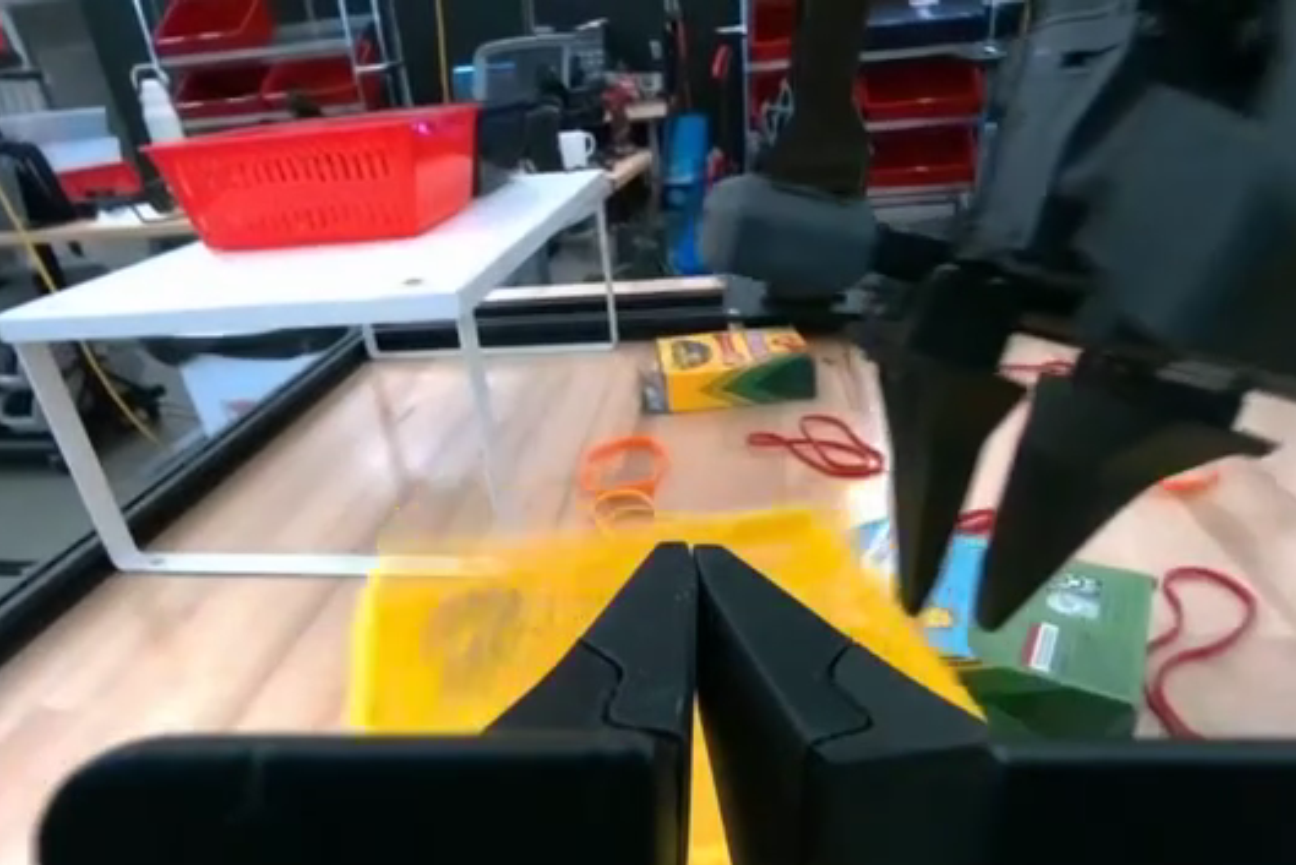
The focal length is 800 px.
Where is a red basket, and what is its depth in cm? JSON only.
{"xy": [312, 182], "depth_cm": 41.2}
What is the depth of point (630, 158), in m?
2.196
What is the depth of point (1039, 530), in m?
0.203
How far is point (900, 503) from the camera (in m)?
0.210
